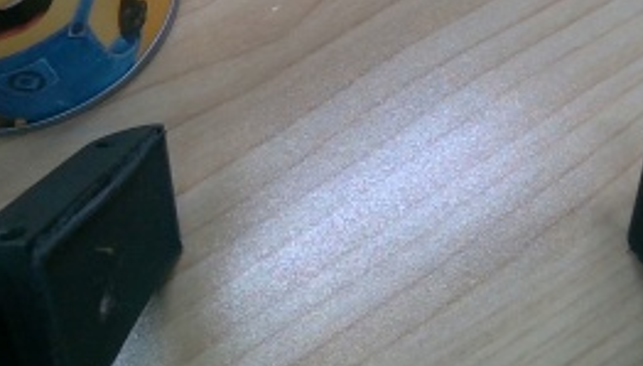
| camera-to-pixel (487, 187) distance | 104 millimeters. |
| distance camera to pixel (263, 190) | 107 millimeters. |
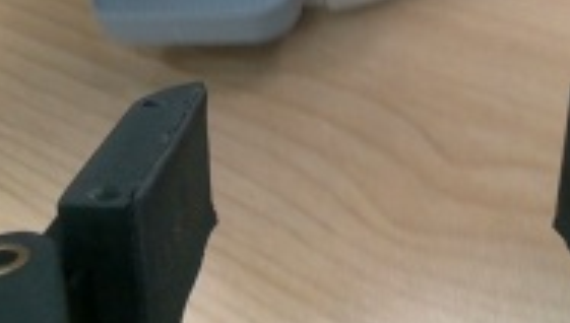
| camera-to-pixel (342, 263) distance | 171 millimeters. |
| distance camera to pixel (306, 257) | 175 millimeters. |
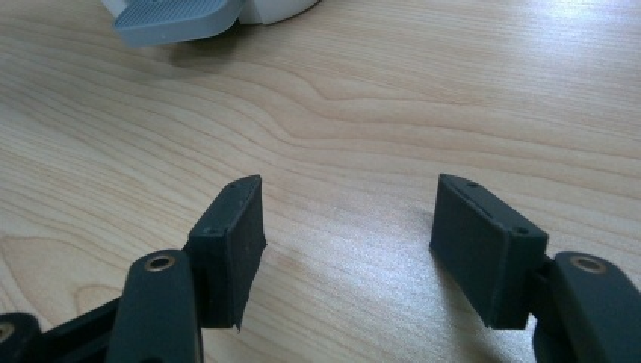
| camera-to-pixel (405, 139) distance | 133 millimeters. |
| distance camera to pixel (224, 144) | 151 millimeters. |
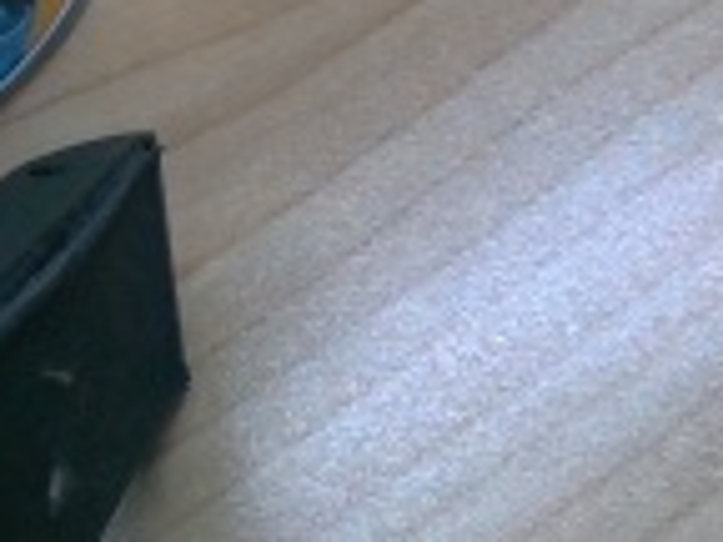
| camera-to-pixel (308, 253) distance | 111 millimeters. |
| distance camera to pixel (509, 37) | 118 millimeters. |
